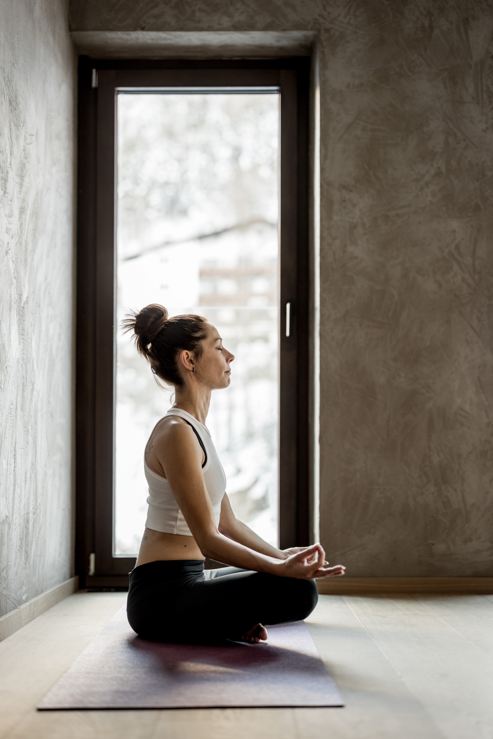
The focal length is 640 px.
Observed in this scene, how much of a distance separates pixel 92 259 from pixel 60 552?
4.11 feet

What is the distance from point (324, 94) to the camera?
8.91ft

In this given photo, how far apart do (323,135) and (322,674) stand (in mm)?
2080

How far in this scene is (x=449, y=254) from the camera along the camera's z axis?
269 cm

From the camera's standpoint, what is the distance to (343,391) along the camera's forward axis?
8.71 feet

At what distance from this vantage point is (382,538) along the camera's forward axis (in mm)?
2619

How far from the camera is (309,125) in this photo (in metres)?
2.89

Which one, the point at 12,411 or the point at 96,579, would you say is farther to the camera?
the point at 96,579

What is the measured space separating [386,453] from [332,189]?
113cm

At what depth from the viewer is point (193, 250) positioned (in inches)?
113

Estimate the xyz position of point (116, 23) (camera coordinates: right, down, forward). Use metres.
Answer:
(-0.55, -1.47, 2.73)

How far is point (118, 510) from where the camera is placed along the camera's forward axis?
282 centimetres

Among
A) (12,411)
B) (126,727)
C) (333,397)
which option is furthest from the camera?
(333,397)

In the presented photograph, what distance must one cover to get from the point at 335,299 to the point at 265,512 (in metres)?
0.98

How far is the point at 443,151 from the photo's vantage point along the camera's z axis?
270 cm

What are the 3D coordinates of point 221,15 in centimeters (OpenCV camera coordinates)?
(-10, -150, 272)

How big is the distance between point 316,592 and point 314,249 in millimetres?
1546

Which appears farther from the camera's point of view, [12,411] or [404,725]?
[12,411]

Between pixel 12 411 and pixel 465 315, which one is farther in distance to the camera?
pixel 465 315

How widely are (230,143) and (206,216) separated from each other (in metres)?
0.35

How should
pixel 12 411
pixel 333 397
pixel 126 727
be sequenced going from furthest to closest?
pixel 333 397 > pixel 12 411 > pixel 126 727

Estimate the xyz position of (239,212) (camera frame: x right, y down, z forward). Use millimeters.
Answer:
(-31, -710, 2900)

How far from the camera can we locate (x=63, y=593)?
2.52 metres
